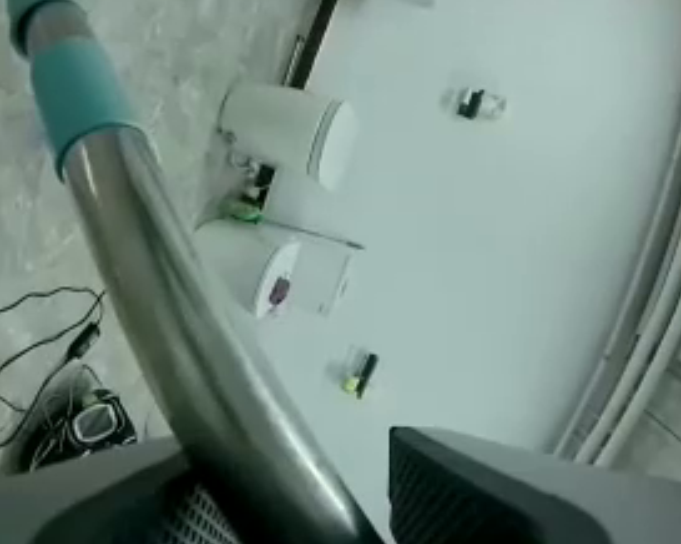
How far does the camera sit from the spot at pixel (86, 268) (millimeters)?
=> 952 millimeters
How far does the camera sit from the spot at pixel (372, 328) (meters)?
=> 2.322 meters
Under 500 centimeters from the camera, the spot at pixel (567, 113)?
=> Yes
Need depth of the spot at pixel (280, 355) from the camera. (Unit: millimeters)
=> 2401 millimeters
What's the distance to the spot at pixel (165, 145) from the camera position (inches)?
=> 44.5 inches
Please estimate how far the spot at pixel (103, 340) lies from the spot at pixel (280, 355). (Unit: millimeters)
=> 1353 millimeters
